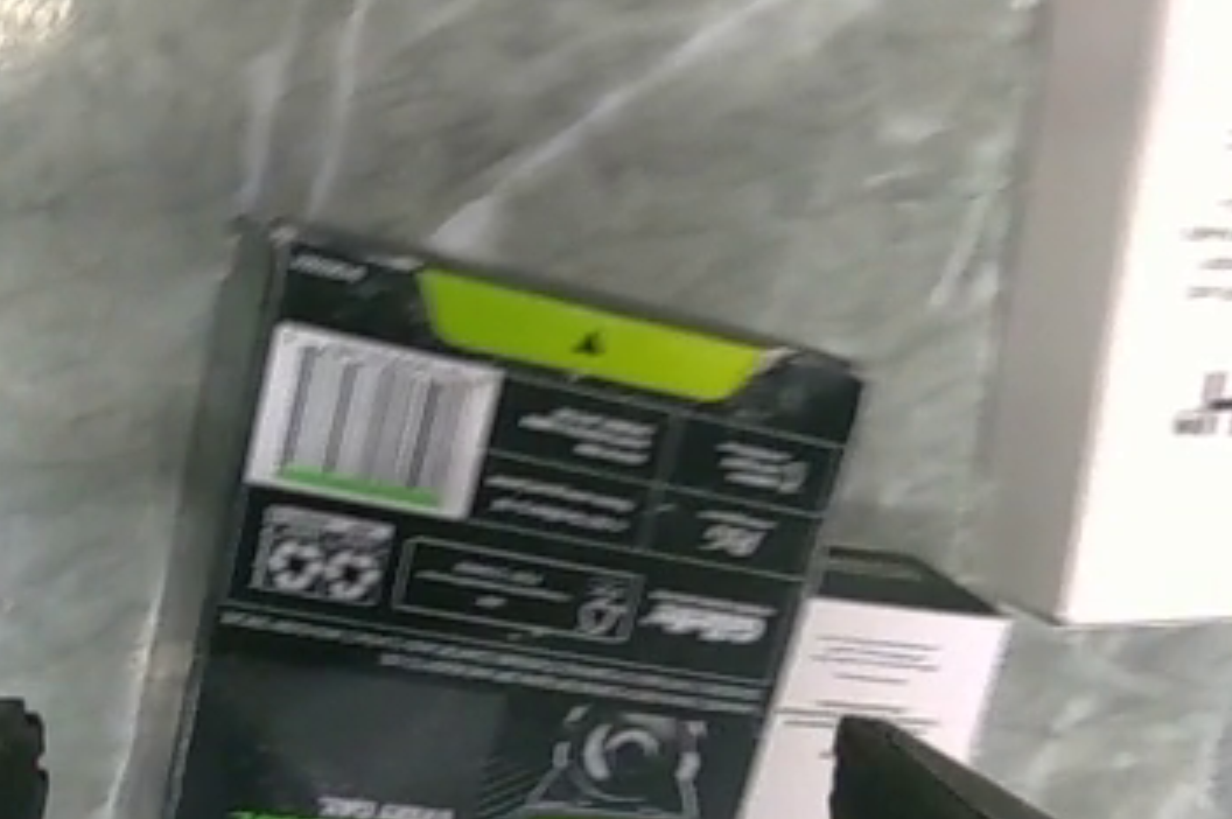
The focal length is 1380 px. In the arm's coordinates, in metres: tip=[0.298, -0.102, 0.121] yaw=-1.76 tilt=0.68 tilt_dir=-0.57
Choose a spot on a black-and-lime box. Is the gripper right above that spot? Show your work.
Black-and-lime box: at (498, 533)
Spot straight below the gripper: (339, 604)
Gap right in the image ≈ 0.025 m
Gap up in the image ≈ 0.010 m
Image right, in the arm's axes = (cos(yaw), sin(yaw)) = (cos(-1.76), sin(-1.76)) = (-0.188, -0.982)
Image up, in the arm's axes = (-sin(yaw), cos(yaw)) = (0.982, -0.188)
Move = gap right × image right + gap up × image up = 0.025 × (-0.188, -0.982) + 0.010 × (0.982, -0.188) = (0.005, -0.026) m
New position = tip + move = (0.298, -0.102) + (0.005, -0.026) = (0.303, -0.128) m
Length of the move = √(0.005² + (-0.026)²) = 0.026 m
Lined up (within 0.02 m)? 0.026 ≥ 0.02, so no
